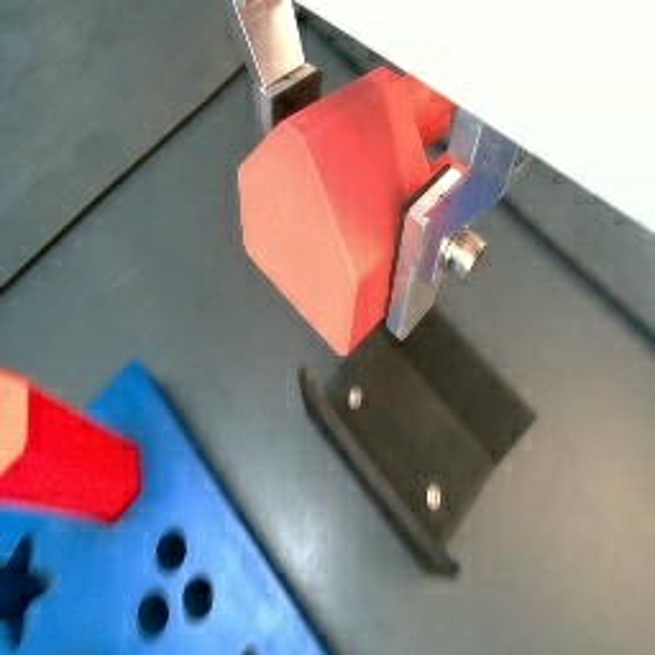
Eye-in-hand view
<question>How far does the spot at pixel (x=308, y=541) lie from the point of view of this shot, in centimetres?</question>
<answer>28.3 centimetres</answer>
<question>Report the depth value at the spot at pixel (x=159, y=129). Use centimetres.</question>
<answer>38.9 centimetres</answer>
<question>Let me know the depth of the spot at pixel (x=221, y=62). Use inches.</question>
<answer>15.9 inches</answer>
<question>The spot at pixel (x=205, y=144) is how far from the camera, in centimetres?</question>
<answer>39.7 centimetres</answer>
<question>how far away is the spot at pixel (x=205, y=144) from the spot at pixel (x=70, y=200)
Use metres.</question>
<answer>0.130 metres</answer>
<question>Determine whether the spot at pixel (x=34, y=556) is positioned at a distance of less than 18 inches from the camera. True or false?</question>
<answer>true</answer>
